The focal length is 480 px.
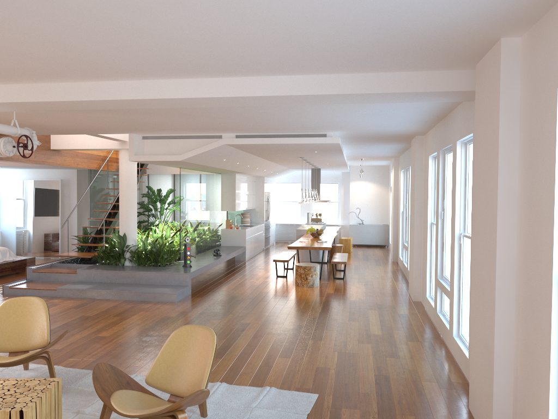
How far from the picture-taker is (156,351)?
5.34m

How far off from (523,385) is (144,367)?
3.43 m

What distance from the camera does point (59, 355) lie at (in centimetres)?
519

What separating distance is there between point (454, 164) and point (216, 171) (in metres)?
7.10

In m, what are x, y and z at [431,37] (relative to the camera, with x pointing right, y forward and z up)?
(1.01, 3.22, 1.14)

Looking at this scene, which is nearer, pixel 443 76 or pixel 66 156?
pixel 443 76

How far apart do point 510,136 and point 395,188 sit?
945cm

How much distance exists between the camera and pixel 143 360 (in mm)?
5045

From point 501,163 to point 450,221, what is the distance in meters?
2.82

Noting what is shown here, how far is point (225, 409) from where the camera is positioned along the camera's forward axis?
391 centimetres

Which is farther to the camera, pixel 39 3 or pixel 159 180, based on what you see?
pixel 159 180

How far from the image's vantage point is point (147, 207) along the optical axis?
491 inches

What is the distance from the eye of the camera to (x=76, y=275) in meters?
8.65

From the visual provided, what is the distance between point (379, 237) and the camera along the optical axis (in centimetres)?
1610

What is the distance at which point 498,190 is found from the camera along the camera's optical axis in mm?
3244

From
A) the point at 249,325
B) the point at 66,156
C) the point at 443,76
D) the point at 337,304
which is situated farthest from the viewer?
the point at 66,156

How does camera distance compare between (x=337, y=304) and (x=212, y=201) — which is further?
(x=212, y=201)

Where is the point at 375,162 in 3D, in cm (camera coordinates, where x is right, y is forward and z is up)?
(292, 1468, 142)

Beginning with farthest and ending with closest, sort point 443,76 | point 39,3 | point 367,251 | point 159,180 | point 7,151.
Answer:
point 367,251 > point 159,180 > point 7,151 > point 443,76 > point 39,3

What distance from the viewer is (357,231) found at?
53.1ft

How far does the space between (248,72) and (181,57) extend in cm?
68

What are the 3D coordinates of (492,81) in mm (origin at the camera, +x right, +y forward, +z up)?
(1507, 3414, 903)

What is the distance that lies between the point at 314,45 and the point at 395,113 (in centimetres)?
254
